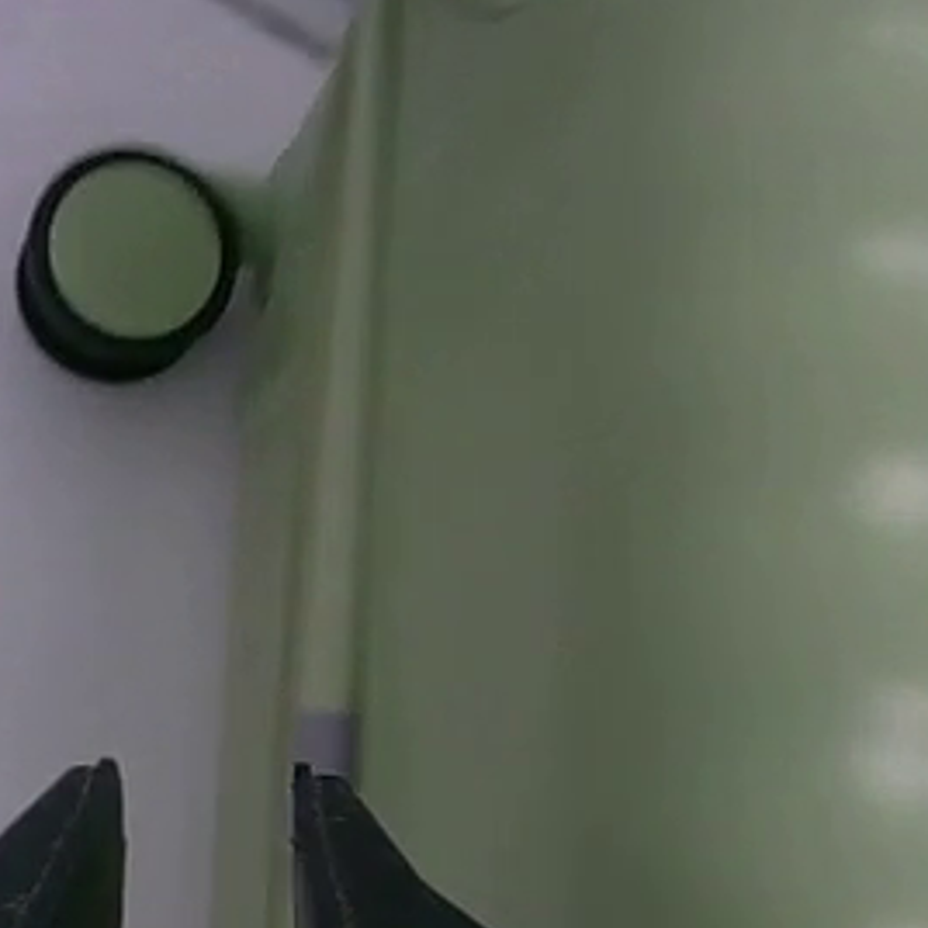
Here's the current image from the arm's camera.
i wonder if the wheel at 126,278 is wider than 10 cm No.
